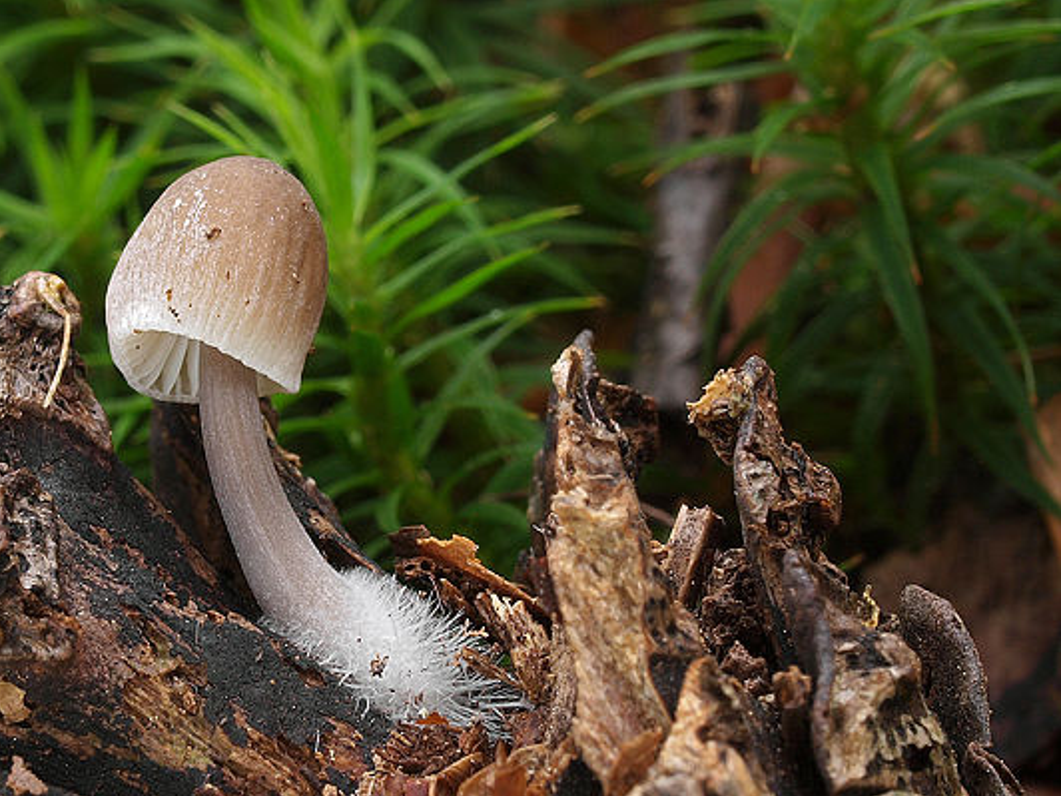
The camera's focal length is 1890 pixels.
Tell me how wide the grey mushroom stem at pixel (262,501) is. 4 millimeters
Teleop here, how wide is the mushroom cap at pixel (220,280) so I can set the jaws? 12 millimeters
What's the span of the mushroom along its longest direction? 33 millimeters
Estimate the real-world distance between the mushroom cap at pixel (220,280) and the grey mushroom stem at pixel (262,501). 14 millimeters
